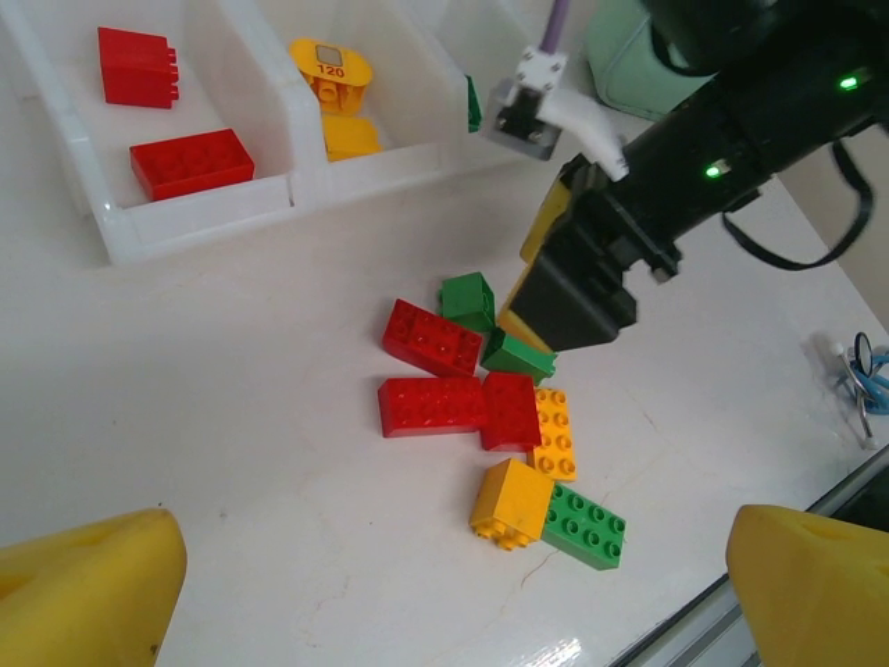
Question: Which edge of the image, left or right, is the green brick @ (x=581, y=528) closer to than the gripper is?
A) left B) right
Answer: B) right

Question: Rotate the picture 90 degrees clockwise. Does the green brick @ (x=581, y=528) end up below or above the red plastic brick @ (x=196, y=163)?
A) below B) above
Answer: A) below

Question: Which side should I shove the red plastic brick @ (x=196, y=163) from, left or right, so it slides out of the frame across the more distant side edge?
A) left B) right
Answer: A) left

